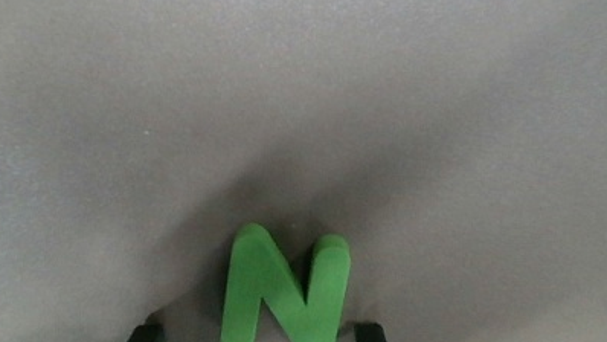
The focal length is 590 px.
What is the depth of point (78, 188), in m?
0.148
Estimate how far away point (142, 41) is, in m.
0.141
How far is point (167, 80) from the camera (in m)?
0.143
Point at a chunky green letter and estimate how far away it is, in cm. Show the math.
Pixel: (261, 277)
Opposite edges: (228, 286), (343, 301)
Size in the image = sqrt((343 - 228)**2 + (301 - 286)**2) = 116 px
Real size ~ 2.9 cm
Depth = focal length * real size / size in the image = 590 * 2.9 / 116 = 14.8 cm
